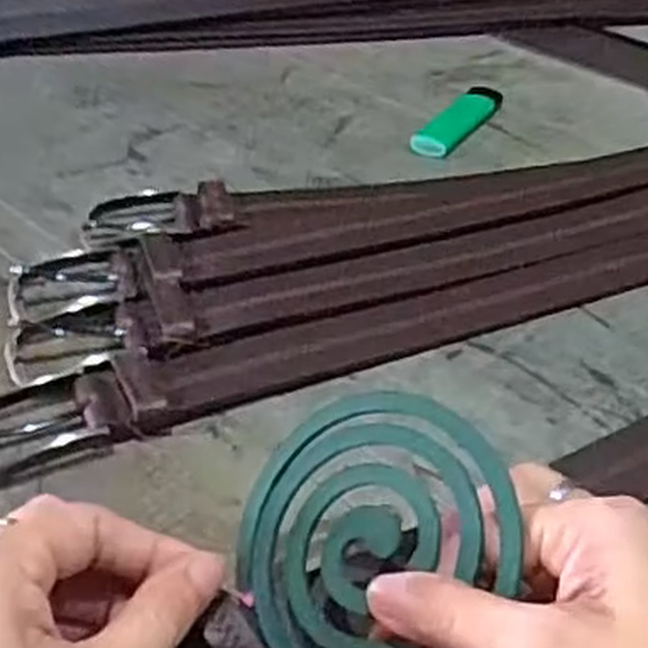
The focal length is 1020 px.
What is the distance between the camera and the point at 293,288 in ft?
1.549

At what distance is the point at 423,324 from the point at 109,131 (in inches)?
10.40

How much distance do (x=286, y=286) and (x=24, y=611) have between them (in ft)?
0.772

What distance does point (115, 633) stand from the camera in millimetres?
276

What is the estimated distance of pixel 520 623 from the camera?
0.250 metres

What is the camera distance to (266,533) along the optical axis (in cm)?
32.9

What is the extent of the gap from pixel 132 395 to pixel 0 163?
247mm

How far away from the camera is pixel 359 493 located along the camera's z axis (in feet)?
1.025

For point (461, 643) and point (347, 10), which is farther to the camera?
point (347, 10)

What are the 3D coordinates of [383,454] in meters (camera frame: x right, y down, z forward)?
(0.018, 0.040, 0.312)

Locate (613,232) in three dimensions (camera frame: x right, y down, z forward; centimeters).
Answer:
(14.9, -4.7, 51.7)

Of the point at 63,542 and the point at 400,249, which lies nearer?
the point at 63,542

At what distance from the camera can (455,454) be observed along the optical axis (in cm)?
30.1

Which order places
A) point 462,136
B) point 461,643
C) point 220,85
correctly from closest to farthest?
point 461,643, point 462,136, point 220,85

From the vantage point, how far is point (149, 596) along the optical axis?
0.291m

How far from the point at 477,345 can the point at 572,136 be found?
0.213 meters

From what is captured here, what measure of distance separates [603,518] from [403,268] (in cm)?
23.9

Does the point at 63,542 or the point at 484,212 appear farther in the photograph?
the point at 484,212

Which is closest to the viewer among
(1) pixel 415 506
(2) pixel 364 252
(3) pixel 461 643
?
(3) pixel 461 643

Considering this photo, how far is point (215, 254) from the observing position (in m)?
0.484

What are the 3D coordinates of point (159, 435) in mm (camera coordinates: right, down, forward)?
(-65, 44, 404)

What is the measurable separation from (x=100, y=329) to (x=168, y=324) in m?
0.037

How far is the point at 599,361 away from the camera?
0.439 m
